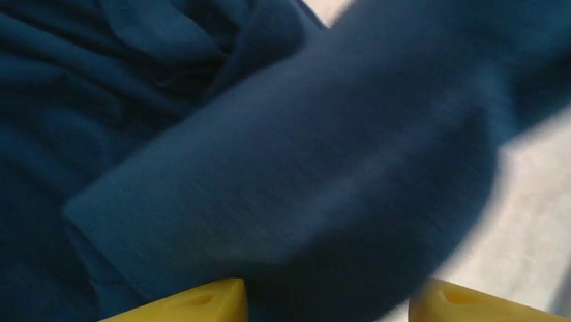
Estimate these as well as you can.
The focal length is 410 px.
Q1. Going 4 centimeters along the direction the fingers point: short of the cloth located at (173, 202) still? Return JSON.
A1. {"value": false}

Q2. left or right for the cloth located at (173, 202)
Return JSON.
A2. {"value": "left"}

